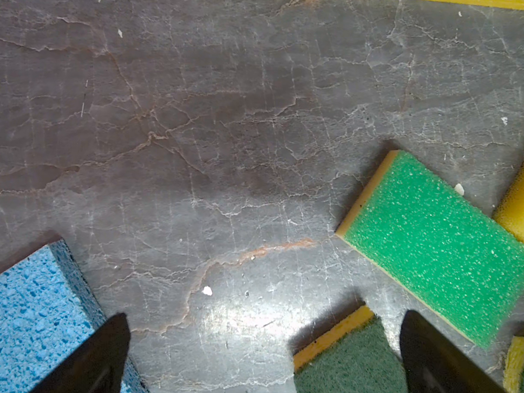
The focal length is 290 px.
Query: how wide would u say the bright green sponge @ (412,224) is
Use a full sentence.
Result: The bright green sponge @ (412,224) is approximately 2.6 in in width.
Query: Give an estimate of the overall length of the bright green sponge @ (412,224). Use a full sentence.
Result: Along its longest axis, the bright green sponge @ (412,224) measures 4.6 in.
